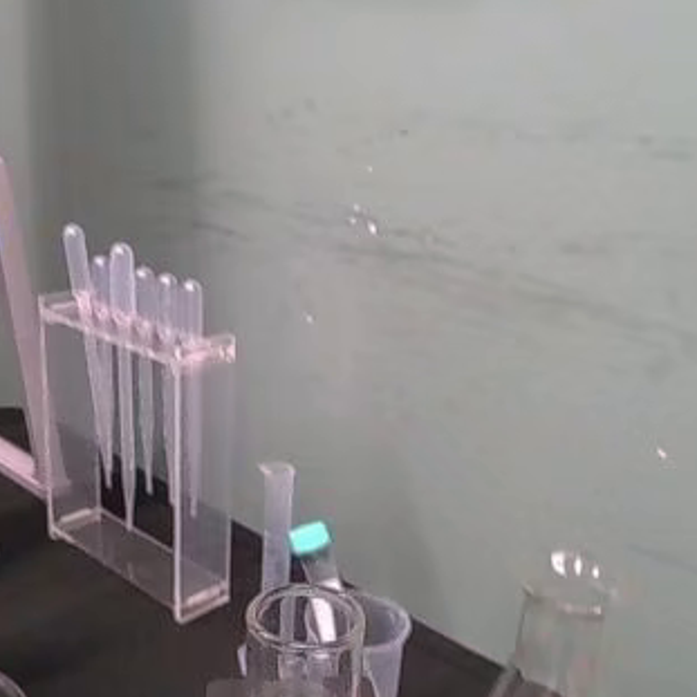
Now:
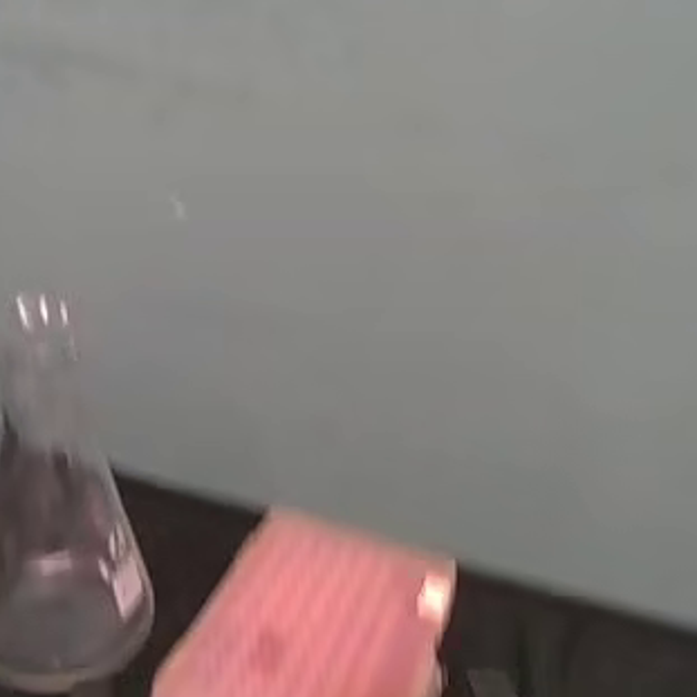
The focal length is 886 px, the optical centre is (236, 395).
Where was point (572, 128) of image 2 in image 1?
out of view
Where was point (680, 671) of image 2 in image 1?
out of view
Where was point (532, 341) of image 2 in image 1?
out of view
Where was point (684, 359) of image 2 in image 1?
out of view
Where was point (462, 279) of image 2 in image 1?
out of view
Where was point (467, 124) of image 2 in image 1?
out of view
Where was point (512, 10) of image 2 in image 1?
out of view
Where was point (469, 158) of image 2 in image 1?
out of view
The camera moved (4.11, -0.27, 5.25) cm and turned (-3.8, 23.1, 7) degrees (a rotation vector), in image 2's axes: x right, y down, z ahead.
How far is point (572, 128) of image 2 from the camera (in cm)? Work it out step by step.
In image 1: out of view, so can't triangulate
Depth: about 43.9 cm
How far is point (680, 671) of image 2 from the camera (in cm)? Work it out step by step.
In image 1: out of view, so can't triangulate
Depth: about 50.0 cm
